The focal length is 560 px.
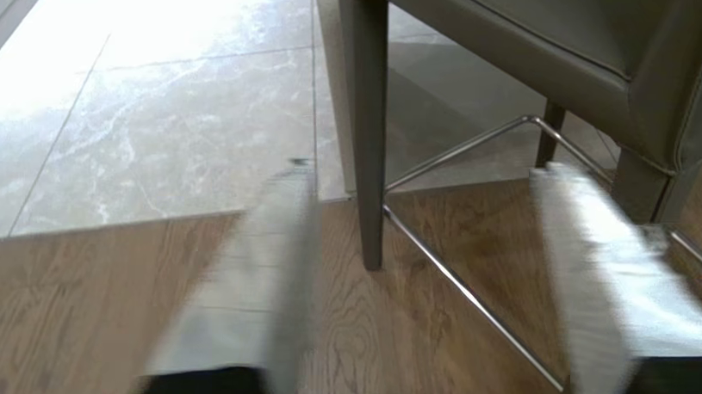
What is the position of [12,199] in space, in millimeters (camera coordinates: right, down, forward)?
(-694, 5, 1178)

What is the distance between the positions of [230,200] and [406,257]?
1.221ft

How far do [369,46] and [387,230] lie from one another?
0.455 metres

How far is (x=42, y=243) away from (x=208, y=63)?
0.640 metres

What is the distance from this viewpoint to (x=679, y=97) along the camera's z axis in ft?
1.004

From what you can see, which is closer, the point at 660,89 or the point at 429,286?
the point at 660,89

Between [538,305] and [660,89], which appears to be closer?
[660,89]

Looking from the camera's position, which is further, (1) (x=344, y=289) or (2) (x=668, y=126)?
(1) (x=344, y=289)

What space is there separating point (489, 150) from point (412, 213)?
239 mm

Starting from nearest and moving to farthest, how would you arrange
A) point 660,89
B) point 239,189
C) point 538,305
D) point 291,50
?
point 660,89 < point 538,305 < point 239,189 < point 291,50

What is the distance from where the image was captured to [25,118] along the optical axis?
4.544 ft

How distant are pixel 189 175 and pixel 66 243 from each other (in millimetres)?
259

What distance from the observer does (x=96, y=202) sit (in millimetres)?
1142

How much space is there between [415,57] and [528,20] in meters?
1.065

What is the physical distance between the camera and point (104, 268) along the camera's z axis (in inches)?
40.10

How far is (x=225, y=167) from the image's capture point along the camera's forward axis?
1.188 metres

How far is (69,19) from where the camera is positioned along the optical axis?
69.32 inches

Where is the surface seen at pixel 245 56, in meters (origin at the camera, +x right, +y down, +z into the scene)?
(-0.275, -0.371, 1.503)

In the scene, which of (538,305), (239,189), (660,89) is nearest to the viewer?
(660,89)

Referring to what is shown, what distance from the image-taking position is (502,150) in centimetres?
115.2

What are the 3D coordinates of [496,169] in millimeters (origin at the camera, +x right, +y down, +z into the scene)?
(292, -56, 1116)

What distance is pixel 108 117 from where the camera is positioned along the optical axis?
135.4 centimetres

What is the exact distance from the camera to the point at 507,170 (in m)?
1.108
